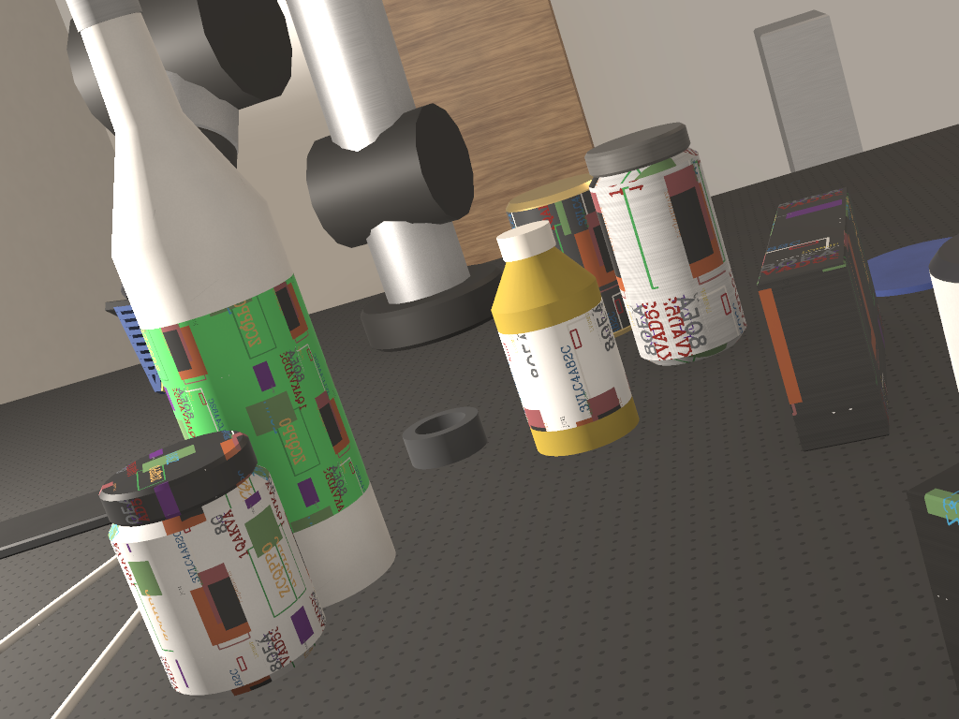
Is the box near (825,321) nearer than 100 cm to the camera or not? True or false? True
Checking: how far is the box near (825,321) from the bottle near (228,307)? 26.8 cm
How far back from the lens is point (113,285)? 545.7 cm
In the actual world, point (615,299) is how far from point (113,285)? 485.3 cm
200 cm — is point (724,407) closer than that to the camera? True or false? True
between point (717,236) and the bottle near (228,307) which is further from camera Point (717,236)
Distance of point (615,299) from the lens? 90.0 cm
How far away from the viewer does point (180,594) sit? 53.1 cm
